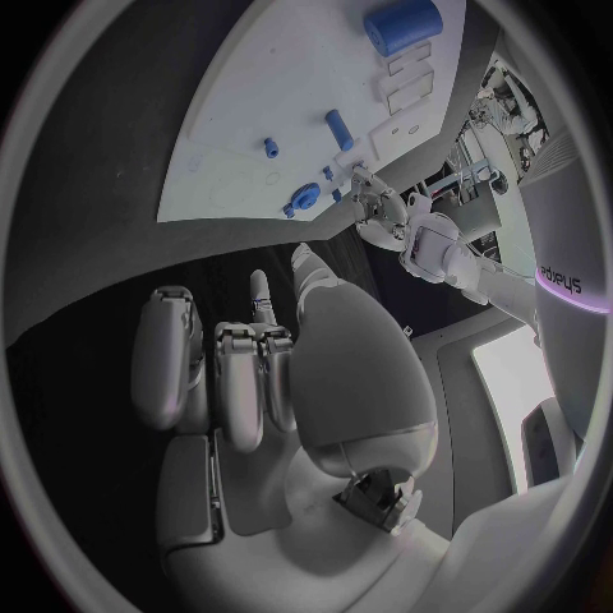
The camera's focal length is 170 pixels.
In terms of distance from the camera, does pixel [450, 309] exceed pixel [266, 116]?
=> Yes
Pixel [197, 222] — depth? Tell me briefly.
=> It's roughly 8.6 inches from the lens.
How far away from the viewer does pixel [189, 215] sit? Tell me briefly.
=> Depth: 7.5 inches.
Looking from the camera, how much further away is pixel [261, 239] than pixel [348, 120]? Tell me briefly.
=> Approximately 10.0 inches.
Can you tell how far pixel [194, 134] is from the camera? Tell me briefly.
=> Somewhere near 3.6 inches.
